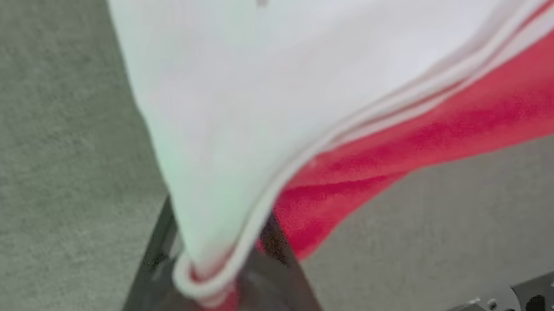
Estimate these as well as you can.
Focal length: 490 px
Query: Given point column 67, row 40 and point column 5, row 282, return the one closer to the camera.
Result: point column 67, row 40
Query: Need depth of point column 138, row 243 from the camera.
Result: 12.5 centimeters
Query: Which of point column 43, row 181 and point column 390, row 153 is the camera farther from?
Result: point column 390, row 153
Query: For this image, is point column 207, row 73 less than 30 centimeters away from the camera? Write 1 for yes and 0 for no.
Result: 1
